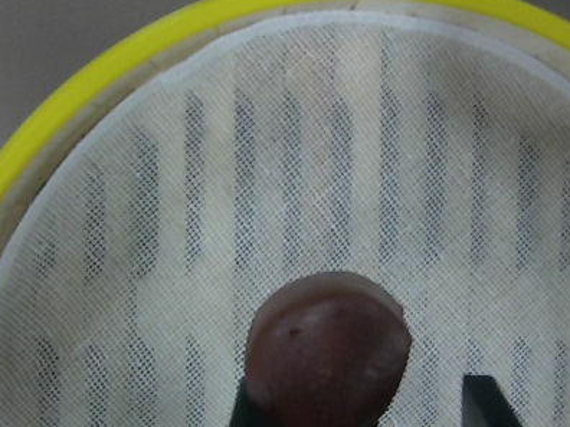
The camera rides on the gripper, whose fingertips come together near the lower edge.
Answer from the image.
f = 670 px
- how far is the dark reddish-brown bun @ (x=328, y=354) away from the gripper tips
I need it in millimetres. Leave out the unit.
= 35
